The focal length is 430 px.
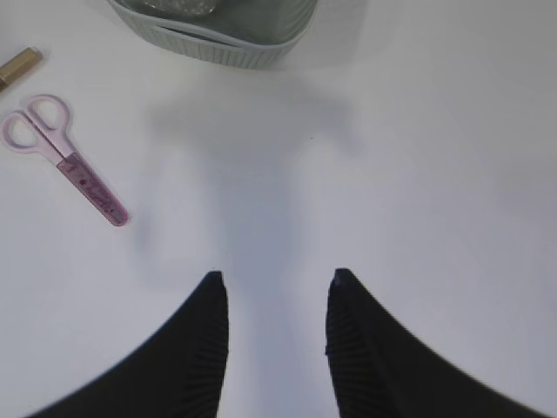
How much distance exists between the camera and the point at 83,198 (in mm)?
351

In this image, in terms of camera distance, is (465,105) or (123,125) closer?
(123,125)

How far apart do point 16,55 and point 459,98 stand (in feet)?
1.272

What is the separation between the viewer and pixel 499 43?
1.366 ft

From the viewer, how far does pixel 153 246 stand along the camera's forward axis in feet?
1.174

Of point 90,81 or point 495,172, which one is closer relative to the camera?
point 90,81

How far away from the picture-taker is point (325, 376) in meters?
0.376

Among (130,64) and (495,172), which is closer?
(130,64)

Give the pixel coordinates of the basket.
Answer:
(227,36)

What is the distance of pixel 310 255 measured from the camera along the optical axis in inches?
14.91

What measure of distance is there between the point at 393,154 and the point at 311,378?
21.3 centimetres

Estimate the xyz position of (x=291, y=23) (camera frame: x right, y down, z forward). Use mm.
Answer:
(10, -143, 365)

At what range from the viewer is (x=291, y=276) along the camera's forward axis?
14.77 inches

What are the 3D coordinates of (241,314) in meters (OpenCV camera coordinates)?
(-0.033, 0.105, 0.367)

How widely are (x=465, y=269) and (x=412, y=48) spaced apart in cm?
21.2

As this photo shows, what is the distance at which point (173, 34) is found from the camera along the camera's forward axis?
0.966ft

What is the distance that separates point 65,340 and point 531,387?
41.9 centimetres

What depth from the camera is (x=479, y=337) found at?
1.312 feet
